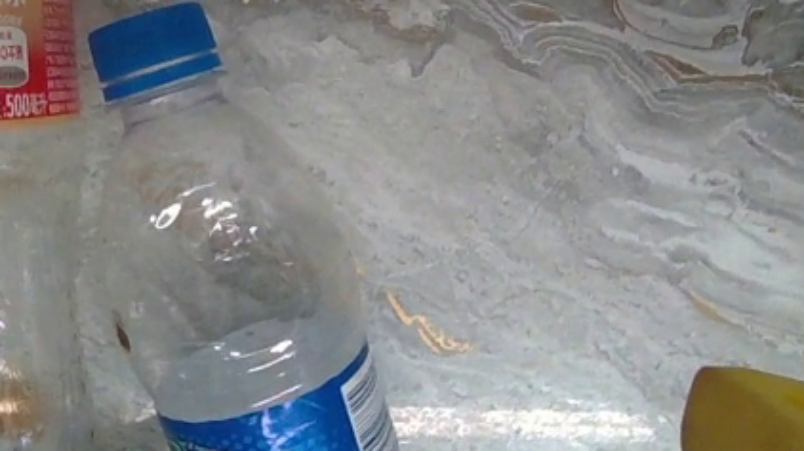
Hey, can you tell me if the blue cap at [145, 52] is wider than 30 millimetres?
no
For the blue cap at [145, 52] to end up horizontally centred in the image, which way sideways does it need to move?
right
